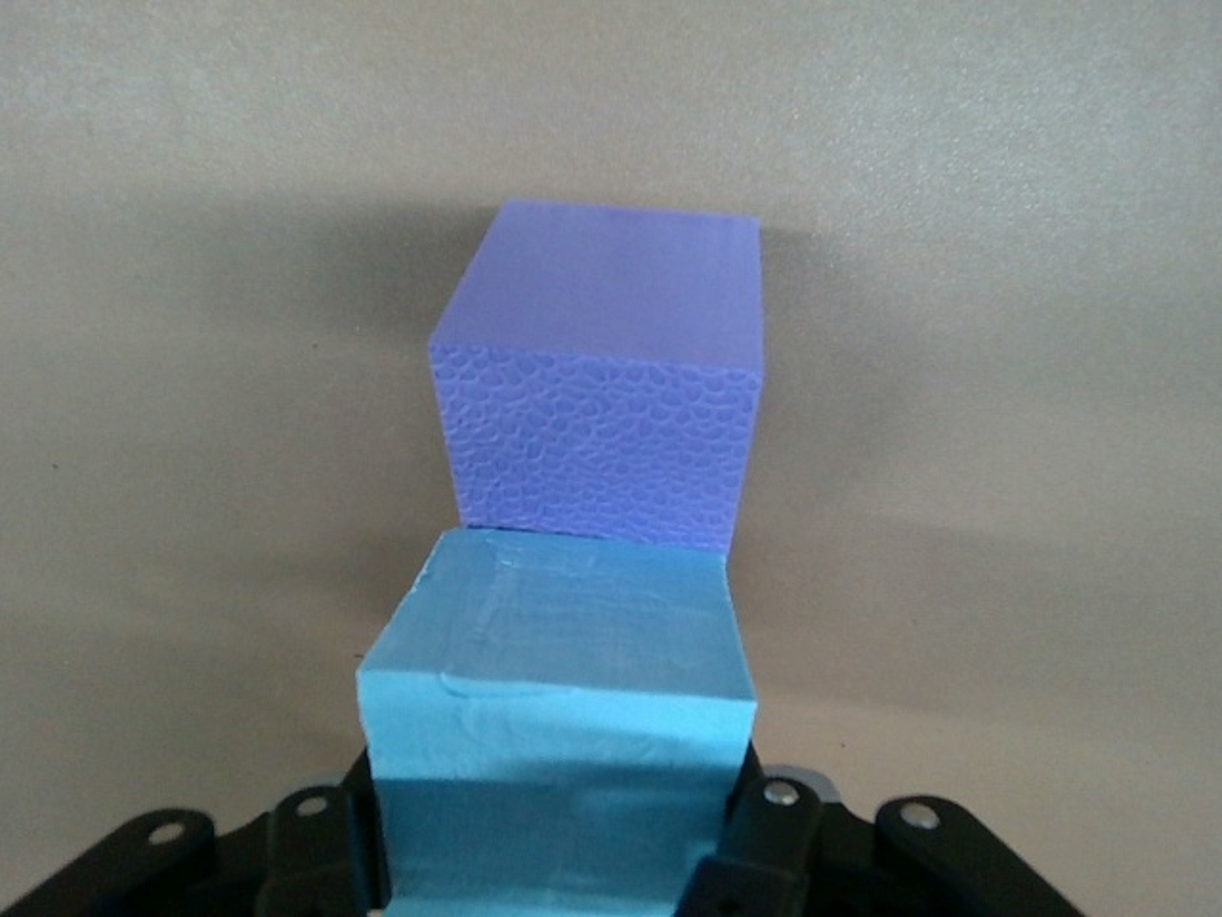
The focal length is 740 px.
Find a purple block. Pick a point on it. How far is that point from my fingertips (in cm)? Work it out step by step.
Where the fingertips would meet: pixel (567, 730), depth ~ 16.4 cm
Purple block: pixel (600, 394), depth ~ 12.7 cm
Forward = object depth - fingertip depth = 12.7 - 16.4 = -3.7 cm
Right of the fingertips ~ 0.8 cm
Down from the fingertips ~ -7.1 cm
Distance = sqrt(forward**2 + right**2 + down**2) = sqrt((-3.7)**2 + 0.8**2 + (-7.1)**2) = 8.0 cm
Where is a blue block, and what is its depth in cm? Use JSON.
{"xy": [554, 700], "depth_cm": 10.9}
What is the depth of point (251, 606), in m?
0.253
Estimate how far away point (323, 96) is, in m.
0.194
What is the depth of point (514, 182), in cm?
19.5
